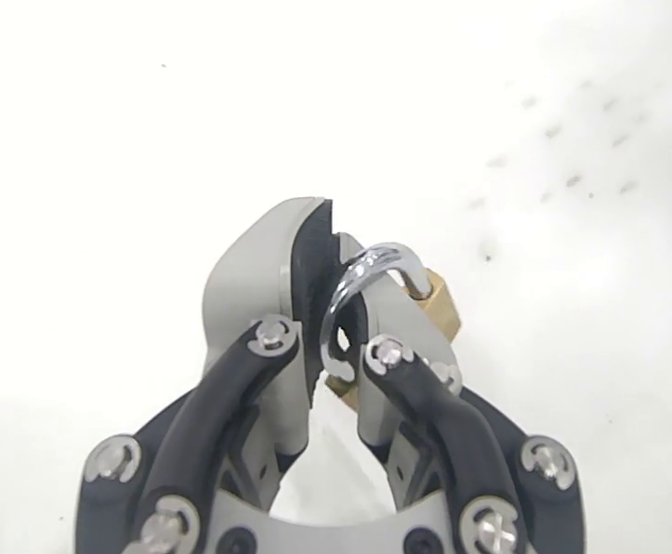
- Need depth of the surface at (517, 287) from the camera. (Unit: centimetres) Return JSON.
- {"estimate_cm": 18.4}
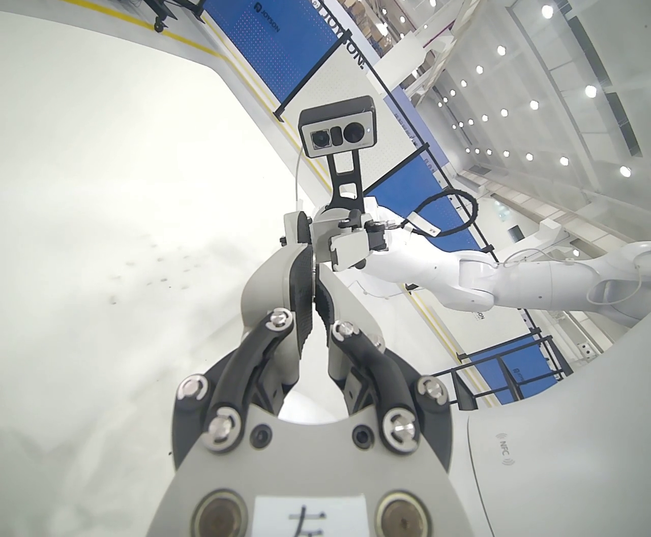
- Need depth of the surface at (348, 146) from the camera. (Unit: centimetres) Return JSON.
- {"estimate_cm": 21.8}
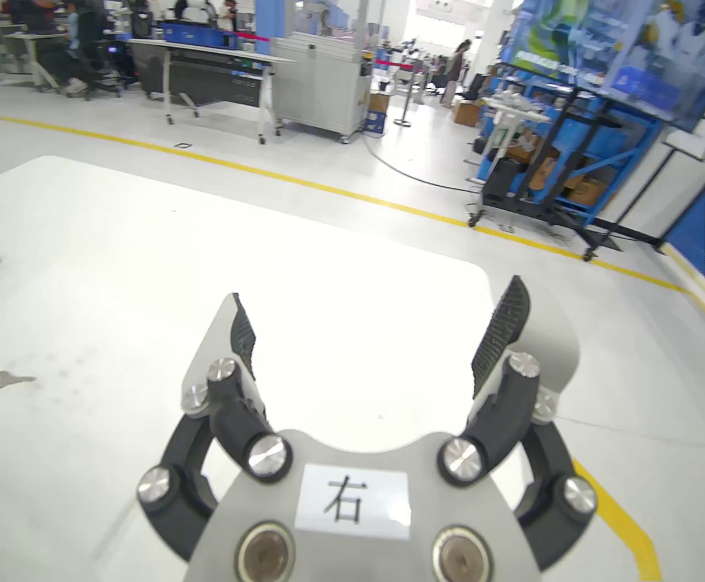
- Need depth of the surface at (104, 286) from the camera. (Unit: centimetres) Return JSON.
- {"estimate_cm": 32.3}
